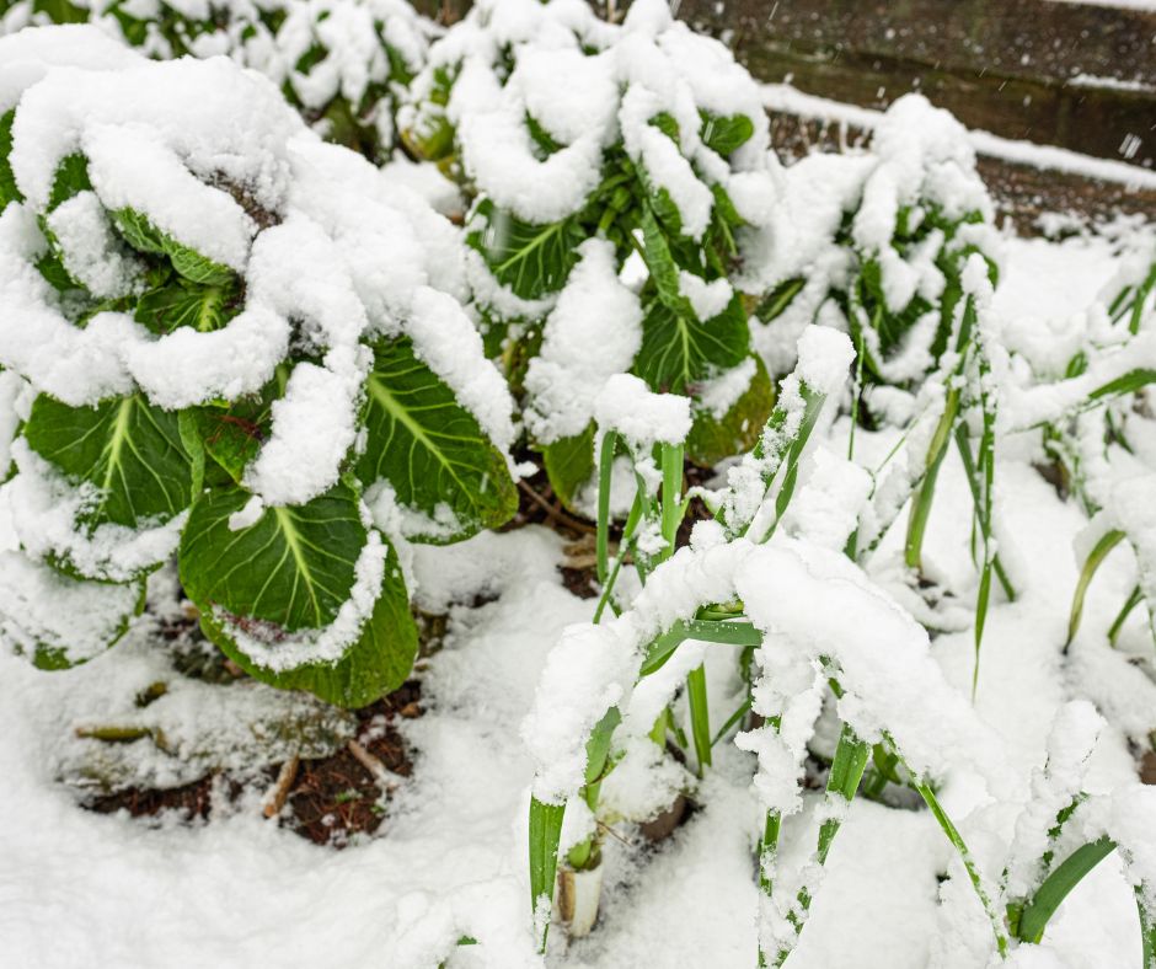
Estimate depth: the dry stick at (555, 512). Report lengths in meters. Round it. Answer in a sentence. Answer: The estimated depth of the dry stick at (555, 512) from the camera is 1.41 meters.
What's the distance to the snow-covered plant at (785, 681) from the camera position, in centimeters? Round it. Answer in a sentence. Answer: Along the camera's viewing axis, the snow-covered plant at (785, 681) is 69 centimeters out.
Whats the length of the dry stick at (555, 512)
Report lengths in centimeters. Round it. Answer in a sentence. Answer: End to end, the dry stick at (555, 512) spans about 11 centimeters.
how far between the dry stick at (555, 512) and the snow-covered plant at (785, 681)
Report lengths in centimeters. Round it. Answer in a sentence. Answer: From the dry stick at (555, 512) to the snow-covered plant at (785, 681) it is 74 centimeters.
